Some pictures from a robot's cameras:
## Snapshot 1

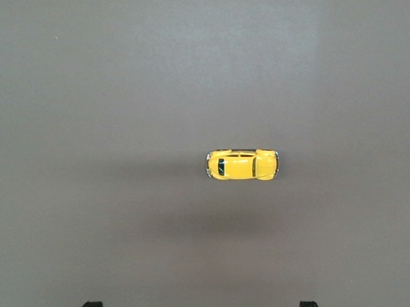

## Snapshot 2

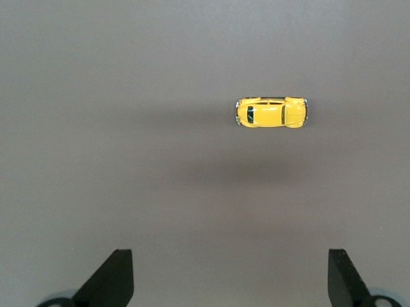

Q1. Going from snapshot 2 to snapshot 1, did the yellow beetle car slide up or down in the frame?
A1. down

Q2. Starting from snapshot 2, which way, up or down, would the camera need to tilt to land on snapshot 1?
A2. up

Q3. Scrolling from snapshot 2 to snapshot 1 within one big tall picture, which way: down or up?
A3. up

